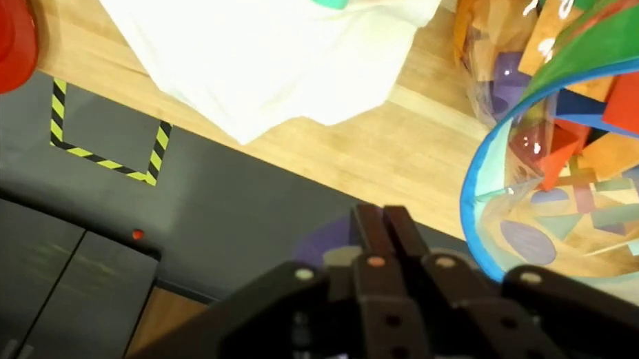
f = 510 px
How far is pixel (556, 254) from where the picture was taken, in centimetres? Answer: 48.0 centimetres
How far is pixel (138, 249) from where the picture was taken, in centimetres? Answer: 260.1 centimetres
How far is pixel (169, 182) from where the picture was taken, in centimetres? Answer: 224.1 centimetres
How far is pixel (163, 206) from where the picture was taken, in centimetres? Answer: 235.4 centimetres
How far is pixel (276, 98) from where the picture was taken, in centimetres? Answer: 59.2 centimetres
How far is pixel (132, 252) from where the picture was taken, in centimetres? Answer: 247.7 centimetres
